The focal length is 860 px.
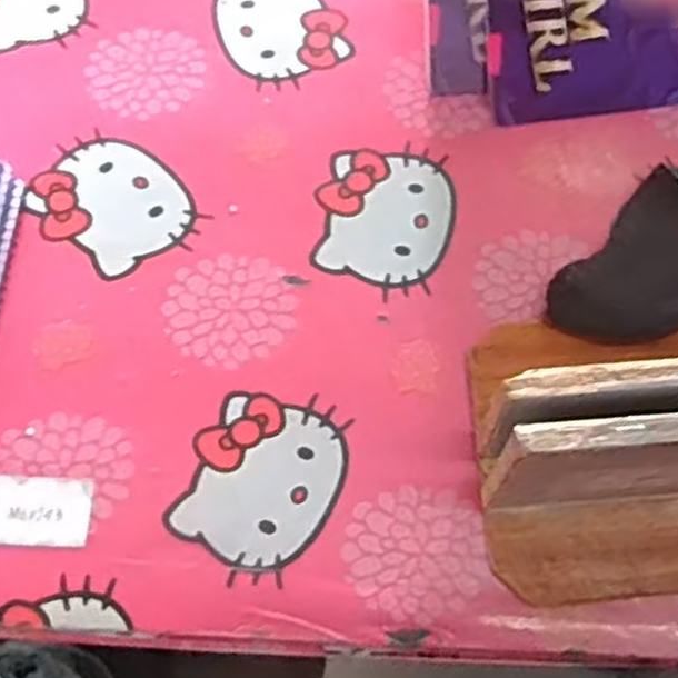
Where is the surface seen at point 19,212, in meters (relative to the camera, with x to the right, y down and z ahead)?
(-0.169, -0.067, 0.470)

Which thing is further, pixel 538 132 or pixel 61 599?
pixel 538 132

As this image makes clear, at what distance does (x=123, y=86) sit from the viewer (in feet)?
1.638

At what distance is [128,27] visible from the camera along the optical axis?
515 mm

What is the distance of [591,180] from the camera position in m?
0.465

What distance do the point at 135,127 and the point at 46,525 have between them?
0.724ft

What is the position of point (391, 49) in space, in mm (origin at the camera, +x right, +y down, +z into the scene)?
(31, -170, 500)

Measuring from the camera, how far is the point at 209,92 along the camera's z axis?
495 mm

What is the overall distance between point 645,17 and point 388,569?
0.320 metres

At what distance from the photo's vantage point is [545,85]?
18.56 inches

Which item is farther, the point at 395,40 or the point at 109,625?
the point at 395,40

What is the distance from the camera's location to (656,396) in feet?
0.993

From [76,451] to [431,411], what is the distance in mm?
173

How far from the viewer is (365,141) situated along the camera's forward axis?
1.566 feet

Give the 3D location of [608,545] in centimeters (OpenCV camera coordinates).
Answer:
(12.4, 9.5, 38.8)

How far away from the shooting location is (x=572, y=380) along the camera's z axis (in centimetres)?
30.3

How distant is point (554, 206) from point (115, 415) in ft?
0.835

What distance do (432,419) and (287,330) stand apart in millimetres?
88

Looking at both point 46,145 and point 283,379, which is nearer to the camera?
point 283,379

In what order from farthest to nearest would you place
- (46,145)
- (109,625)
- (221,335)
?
1. (46,145)
2. (221,335)
3. (109,625)

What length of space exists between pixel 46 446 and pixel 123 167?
0.517 feet

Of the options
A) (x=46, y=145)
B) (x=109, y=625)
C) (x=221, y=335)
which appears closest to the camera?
(x=109, y=625)

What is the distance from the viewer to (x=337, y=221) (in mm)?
462
